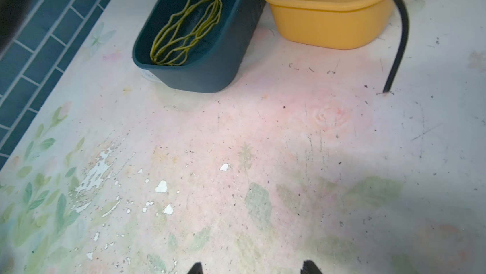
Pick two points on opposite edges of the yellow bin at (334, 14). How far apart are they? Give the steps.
True span ≈ 12.9 cm
Opposite edges: (273, 14), (390, 14)
Span in the image = 390 - 273 = 117 px
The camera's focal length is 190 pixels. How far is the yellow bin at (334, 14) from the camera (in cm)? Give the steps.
Distance from the camera = focal length * true span / span in the image = 190 * 12.9 / 117 = 20.9 cm
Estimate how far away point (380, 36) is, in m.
0.237
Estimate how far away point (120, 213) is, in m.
0.288
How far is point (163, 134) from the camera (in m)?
0.310
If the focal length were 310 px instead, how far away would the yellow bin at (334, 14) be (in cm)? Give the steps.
Distance from the camera = focal length * true span / span in the image = 310 * 12.9 / 117 = 34.2 cm
